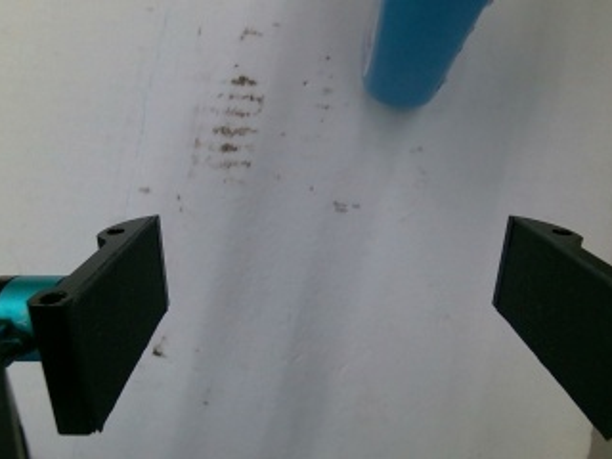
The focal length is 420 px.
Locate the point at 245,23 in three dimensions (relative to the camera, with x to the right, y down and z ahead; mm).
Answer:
(-40, -136, 273)

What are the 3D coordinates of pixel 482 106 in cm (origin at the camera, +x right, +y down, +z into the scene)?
(10.9, -7.6, 25.8)

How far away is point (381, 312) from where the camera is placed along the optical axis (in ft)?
0.824

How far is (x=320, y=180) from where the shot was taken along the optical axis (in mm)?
260

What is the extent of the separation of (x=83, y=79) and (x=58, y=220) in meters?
0.098

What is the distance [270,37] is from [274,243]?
0.444ft

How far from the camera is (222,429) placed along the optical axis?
0.250 metres

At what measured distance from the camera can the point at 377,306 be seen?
25.1cm

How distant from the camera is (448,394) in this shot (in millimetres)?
245

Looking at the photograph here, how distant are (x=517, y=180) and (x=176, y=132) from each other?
21.5cm

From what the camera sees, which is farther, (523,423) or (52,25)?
(52,25)

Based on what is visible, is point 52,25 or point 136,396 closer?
point 136,396

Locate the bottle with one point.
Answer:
[415,48]

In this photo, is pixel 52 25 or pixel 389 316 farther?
pixel 52 25

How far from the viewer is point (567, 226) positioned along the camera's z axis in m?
0.249

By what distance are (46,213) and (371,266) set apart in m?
0.215

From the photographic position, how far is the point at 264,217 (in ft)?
0.854

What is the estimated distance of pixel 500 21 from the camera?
262 millimetres
